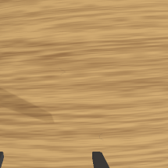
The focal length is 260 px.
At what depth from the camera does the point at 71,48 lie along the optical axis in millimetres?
179

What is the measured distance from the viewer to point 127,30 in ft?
0.580

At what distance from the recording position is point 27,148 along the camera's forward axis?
0.584 feet

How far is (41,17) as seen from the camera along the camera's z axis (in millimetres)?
181

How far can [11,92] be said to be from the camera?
180 mm

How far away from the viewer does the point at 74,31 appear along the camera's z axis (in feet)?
0.587

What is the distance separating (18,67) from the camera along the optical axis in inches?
7.10
